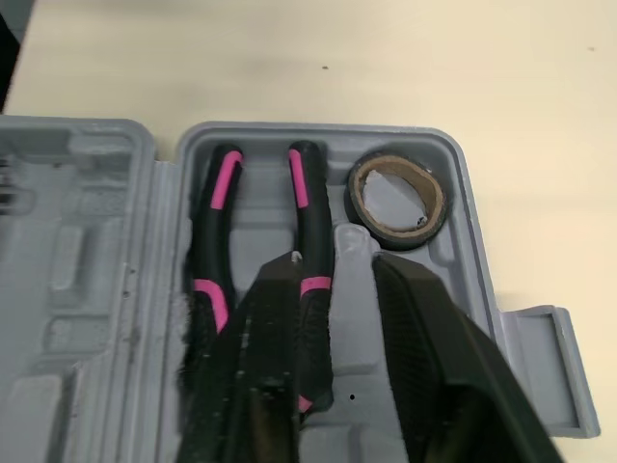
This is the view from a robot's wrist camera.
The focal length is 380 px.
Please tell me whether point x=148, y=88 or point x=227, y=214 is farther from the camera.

point x=148, y=88

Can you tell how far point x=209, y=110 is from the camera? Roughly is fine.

18cm

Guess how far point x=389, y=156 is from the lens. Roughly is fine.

16cm

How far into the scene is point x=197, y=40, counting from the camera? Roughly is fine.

20cm

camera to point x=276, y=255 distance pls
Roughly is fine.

15cm

